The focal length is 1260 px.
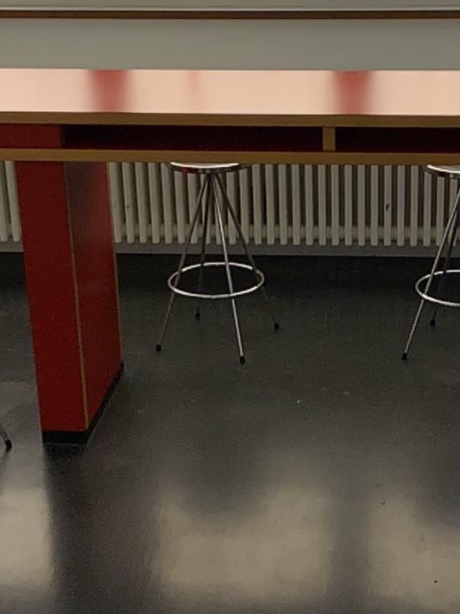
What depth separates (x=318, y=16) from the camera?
4.34 meters

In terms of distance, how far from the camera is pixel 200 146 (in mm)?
2968

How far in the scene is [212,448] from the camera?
3286 mm

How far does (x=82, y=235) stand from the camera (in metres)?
3.19

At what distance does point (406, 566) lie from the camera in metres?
2.75

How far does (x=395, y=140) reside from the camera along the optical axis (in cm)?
288

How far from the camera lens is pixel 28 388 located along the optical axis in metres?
3.58

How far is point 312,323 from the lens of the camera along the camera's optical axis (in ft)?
13.2

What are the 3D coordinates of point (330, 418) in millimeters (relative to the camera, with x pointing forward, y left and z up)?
(3415, -273, -302)

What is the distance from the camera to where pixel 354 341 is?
12.7 ft
